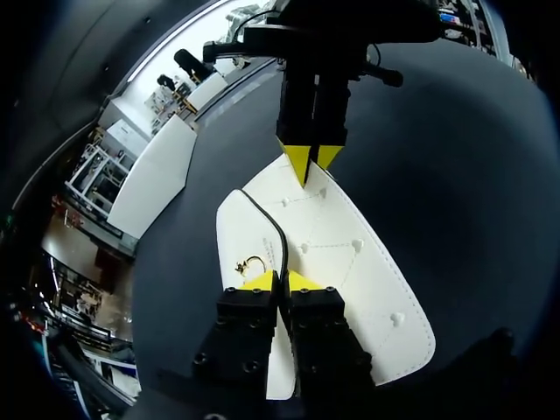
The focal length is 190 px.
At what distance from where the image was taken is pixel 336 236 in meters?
0.12

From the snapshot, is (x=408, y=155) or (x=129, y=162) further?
(x=129, y=162)

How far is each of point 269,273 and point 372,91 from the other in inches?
13.52

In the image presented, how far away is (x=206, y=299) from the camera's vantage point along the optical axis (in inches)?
8.70

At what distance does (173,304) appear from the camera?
25.3 centimetres

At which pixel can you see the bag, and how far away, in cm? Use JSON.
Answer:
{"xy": [350, 263], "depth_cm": 10.5}

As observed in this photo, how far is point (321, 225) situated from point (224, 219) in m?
0.12

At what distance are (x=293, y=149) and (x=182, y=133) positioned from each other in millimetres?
632

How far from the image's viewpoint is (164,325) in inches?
9.36

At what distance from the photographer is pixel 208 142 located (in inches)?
21.57

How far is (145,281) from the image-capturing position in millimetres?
353

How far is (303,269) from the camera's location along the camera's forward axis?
12.7 centimetres

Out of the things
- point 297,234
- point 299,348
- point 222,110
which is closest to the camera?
point 299,348

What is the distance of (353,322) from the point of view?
88 mm

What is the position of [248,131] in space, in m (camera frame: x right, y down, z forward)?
(-0.076, -0.185, 0.413)

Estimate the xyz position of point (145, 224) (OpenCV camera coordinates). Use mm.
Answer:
(-435, 51, 486)

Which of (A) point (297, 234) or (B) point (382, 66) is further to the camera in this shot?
(B) point (382, 66)
